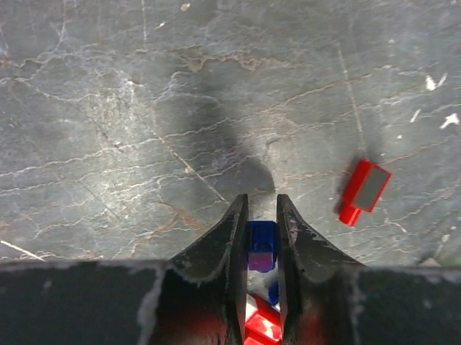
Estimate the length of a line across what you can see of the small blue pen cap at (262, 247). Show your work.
Actual size: about 2.1 cm
Edges: (262, 220), (262, 272)
Size in pixels = 272 - 220 = 52 px
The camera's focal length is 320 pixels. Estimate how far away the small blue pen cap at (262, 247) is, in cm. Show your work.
Distance from the camera = focal length * actual size / size in pixels = 320 * 2.1 / 52 = 12.9 cm
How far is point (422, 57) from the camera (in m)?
0.16
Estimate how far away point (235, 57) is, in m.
0.14
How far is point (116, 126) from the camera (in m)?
0.14
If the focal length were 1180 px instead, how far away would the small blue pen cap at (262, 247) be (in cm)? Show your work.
Distance from the camera = focal length * actual size / size in pixels = 1180 * 2.1 / 52 = 47.7 cm
